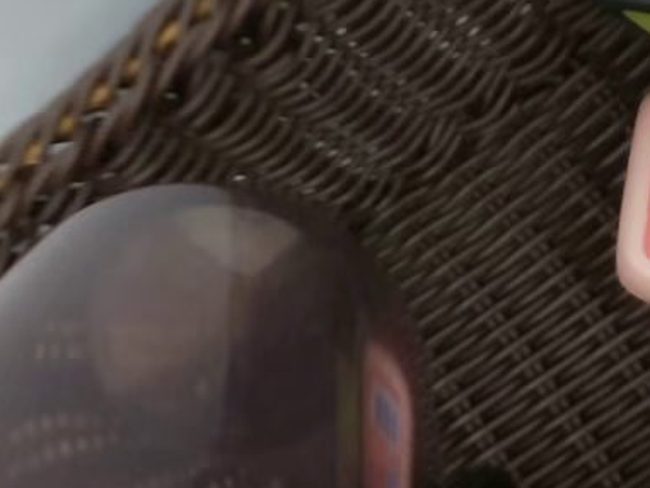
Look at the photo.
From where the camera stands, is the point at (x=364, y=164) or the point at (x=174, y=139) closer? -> point at (x=174, y=139)
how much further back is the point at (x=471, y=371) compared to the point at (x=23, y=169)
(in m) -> 0.045
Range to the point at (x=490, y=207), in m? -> 0.280
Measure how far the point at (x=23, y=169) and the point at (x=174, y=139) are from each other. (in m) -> 0.033
